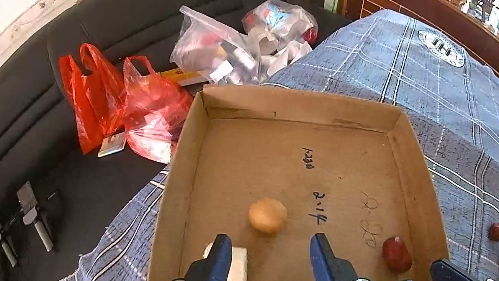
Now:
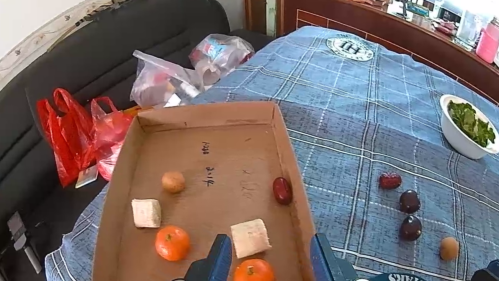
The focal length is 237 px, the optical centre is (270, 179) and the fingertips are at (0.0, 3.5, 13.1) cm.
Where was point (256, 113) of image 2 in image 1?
[374, 116]
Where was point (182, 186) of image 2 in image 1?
[281, 224]
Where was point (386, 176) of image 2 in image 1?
[497, 226]
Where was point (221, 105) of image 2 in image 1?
[328, 96]
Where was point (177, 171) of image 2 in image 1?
[273, 198]
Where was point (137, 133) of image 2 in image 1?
[199, 120]
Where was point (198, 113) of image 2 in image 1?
[294, 101]
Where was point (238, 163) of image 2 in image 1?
[356, 190]
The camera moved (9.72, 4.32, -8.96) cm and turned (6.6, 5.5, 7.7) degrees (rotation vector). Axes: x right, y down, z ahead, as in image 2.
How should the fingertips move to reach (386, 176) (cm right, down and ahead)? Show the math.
Same point in image 1: (497, 226)
Lens distortion: too large to triangulate
Depth by eye ≈ 27.0 cm
Right of the camera ≈ 14.6 cm
Down from the camera ≈ -0.3 cm
Offset = (right, down, depth) − fingertips = (14.6, -0.3, 27.0) − (0.0, 3.5, 13.1) = (14.6, -3.8, 13.9) cm
Between the fingers? no
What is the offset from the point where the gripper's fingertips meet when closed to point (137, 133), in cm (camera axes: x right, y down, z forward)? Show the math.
Same point in image 1: (199, 120)
Lens distortion: too large to triangulate
Depth by eye ≈ 29.0 cm
Right of the camera ≈ -18.5 cm
Down from the camera ≈ -6.3 cm
Offset = (right, down, depth) − fingertips = (-18.5, -6.3, 29.0) − (0.0, 3.5, 13.1) = (-18.5, -9.8, 15.9) cm
Between the fingers? no
